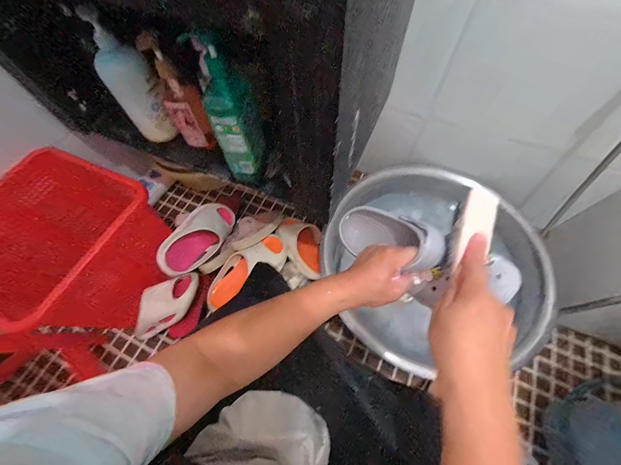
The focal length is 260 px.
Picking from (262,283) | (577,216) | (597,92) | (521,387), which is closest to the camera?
(262,283)

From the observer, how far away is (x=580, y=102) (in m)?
0.630

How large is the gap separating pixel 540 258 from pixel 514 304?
14.2 centimetres

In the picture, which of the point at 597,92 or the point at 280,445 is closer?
the point at 280,445

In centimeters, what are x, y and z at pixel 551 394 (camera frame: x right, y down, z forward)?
(63.9, 43.0, 69.9)

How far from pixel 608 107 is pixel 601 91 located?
2.79 inches

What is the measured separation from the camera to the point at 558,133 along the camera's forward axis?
2.237 feet

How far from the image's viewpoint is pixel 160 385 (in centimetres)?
23.6

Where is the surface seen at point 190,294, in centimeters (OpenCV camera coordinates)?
(-32.1, 16.7, 70.0)

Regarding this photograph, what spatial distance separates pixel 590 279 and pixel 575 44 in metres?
0.629

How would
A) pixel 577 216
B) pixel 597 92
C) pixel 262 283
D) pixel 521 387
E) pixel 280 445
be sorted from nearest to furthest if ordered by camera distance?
pixel 280 445, pixel 262 283, pixel 597 92, pixel 521 387, pixel 577 216

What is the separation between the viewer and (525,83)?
2.178 ft

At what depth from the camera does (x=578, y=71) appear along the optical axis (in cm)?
60.5

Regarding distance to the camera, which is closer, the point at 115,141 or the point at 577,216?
the point at 115,141

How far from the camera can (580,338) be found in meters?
0.764

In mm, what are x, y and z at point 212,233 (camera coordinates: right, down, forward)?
(-287, 2, 764)

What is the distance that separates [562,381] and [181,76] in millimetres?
1170

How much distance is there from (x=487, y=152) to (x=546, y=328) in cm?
49.6

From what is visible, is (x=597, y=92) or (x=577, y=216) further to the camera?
(x=577, y=216)

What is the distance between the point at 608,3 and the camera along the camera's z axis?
0.527 meters

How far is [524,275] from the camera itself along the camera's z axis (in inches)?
27.55

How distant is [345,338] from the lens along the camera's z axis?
0.774 meters

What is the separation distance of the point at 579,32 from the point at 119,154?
1183 mm
